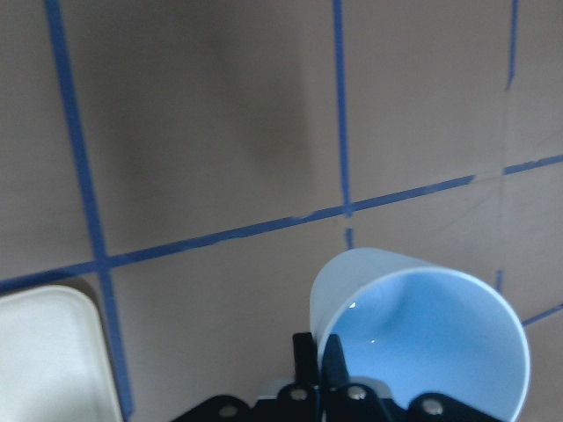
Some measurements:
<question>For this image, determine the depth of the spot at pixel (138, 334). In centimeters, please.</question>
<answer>Depth: 36.0 centimeters.</answer>
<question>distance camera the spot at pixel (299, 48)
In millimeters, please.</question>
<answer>Its depth is about 376 millimeters.</answer>
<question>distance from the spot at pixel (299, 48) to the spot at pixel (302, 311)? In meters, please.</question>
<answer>It comes to 0.261 meters.</answer>
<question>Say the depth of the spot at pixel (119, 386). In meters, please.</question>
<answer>Roughly 0.360 meters from the viewpoint.</answer>
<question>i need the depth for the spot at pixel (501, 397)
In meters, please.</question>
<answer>About 0.152 meters.</answer>
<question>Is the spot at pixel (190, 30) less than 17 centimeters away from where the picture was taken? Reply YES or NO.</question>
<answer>NO</answer>
